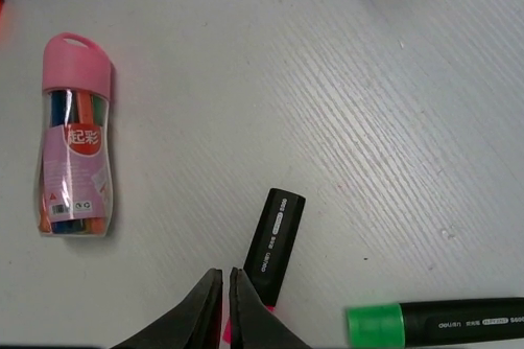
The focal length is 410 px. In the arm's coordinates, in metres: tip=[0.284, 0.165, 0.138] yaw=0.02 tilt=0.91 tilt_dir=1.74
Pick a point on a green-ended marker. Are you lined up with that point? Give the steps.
Green-ended marker: pixel (467, 321)
Where the gripper would land, going straight down: (265, 262)
Error right in the image ≈ 0.119 m
Error up in the image ≈ -0.032 m
Image right, in the arm's axes = (cos(yaw), sin(yaw)) = (cos(0.02), sin(0.02)) = (1.000, 0.020)
Image up, in the arm's axes = (-sin(yaw), cos(yaw)) = (-0.020, 1.000)
Move = error right × image right + error up × image up = 0.119 × (1.000, 0.020) + (-0.032) × (-0.020, 1.000) = (0.120, -0.030) m
Goal = tip + move = (0.284, 0.165) + (0.120, -0.030) = (0.404, 0.135) m
Length of the move = √(0.120² + (-0.030)²) = 0.124 m
Lined up (within 0.02 m)? 0.124 ≥ 0.02, so no
